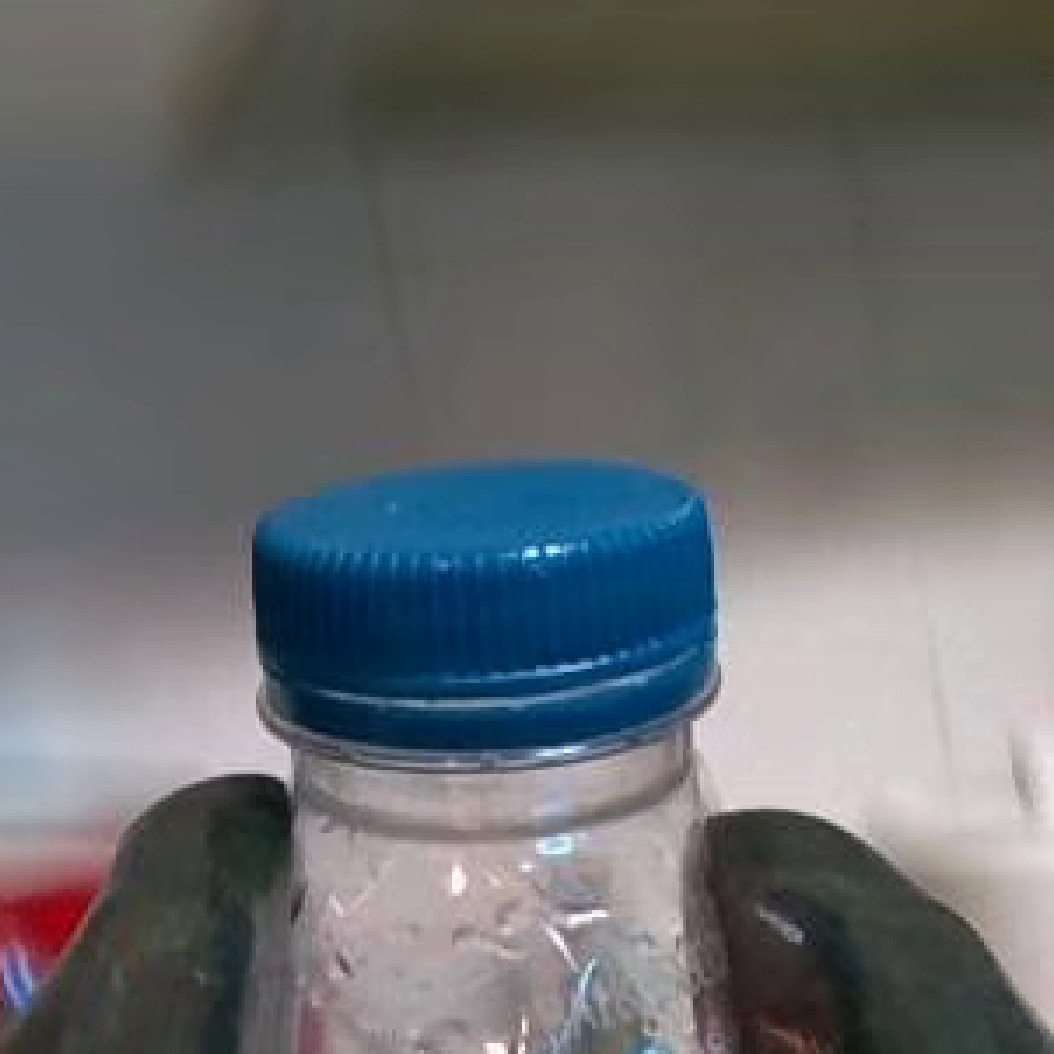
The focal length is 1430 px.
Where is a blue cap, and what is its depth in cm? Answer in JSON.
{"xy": [481, 607], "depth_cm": 8.0}
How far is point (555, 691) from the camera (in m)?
0.082
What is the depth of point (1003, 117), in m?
0.871
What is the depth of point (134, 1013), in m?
0.068
